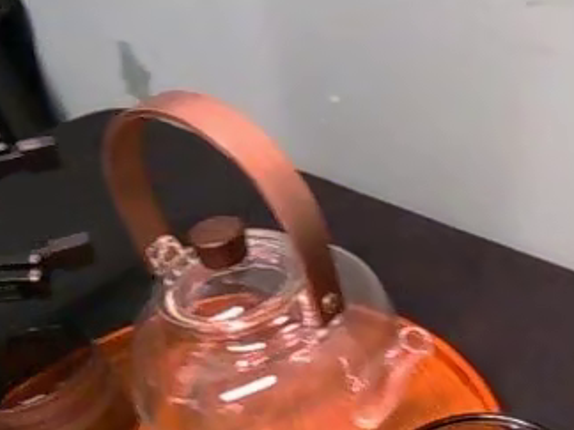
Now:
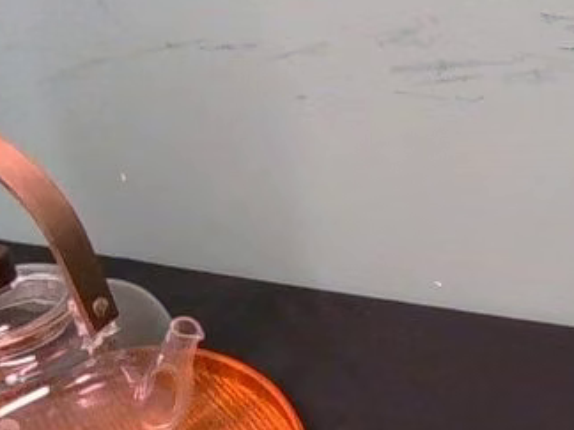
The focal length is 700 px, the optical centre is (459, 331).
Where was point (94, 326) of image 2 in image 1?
[322, 319]
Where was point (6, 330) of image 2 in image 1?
[238, 314]
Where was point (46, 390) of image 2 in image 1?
[273, 379]
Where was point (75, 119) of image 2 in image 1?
[293, 32]
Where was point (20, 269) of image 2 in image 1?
[249, 237]
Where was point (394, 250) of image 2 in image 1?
out of view
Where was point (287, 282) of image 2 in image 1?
[490, 235]
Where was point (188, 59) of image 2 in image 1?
out of view
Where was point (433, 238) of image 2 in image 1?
out of view
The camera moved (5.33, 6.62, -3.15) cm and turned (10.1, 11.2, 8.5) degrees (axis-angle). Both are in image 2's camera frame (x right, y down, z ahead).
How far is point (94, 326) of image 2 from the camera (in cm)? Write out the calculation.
Match in image 1: (322, 319)
Lens distortion: small
Corrected for the turn = (322, 319) rotated by (-10.1, -11.2, -8.5) degrees = (178, 479)
Shift in y = 479 - 326 = 153 px
Pixels from centre = 479 - 331 = 148 px
Depth = (focal length * move down - pixels from centre * move ahead) / shift = (700 * 6.62 - 148 * (-3.15)) / 153 = (4634 - (-466.2)) / 153 = 5100.2 / 153 = 33.3 cm
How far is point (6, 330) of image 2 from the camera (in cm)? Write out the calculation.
Match in image 1: (238, 314)
Lens distortion: too large to triangulate
Estimated depth ≈ 32.7 cm
